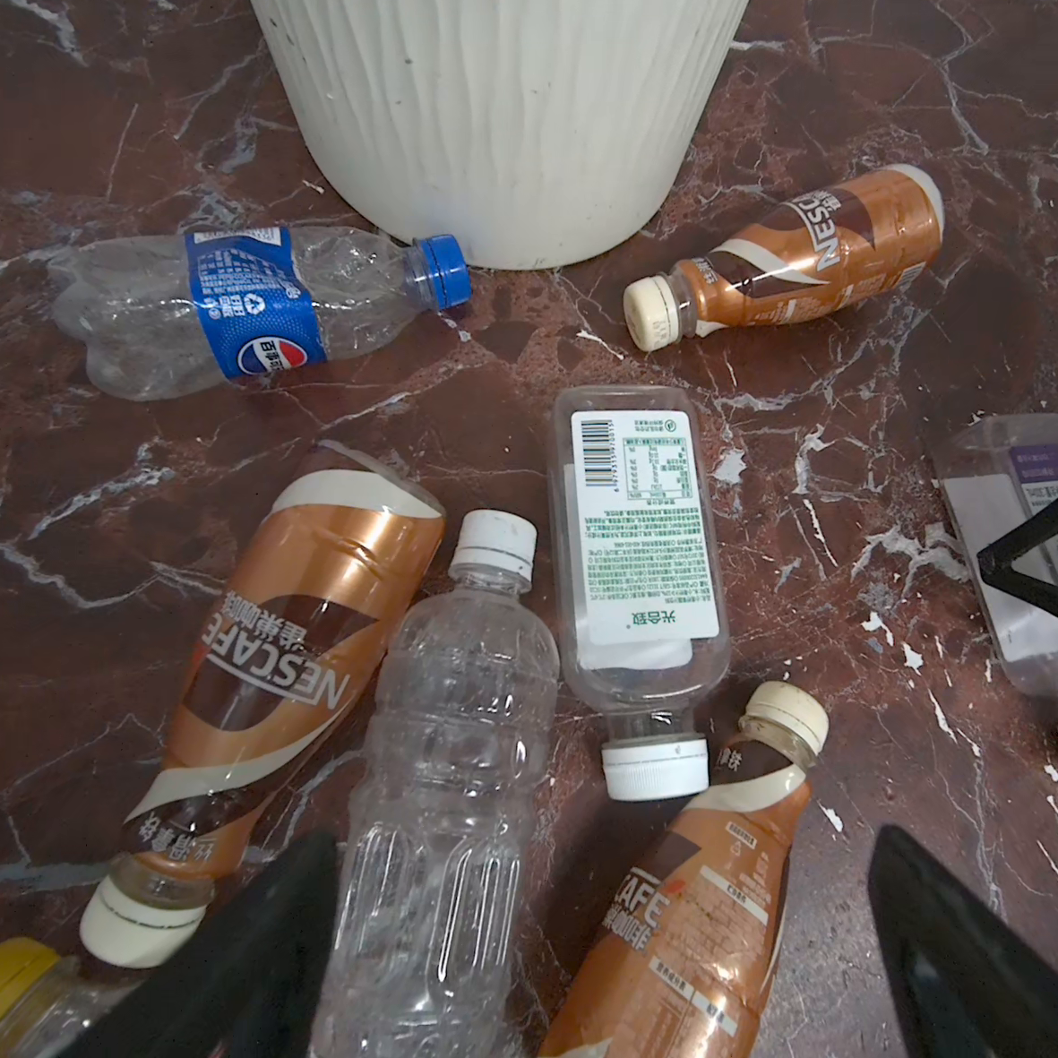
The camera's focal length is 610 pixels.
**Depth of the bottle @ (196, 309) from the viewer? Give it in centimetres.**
About 23.1 centimetres from the camera.

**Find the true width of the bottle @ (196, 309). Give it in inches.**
I'd say 2.3 inches.

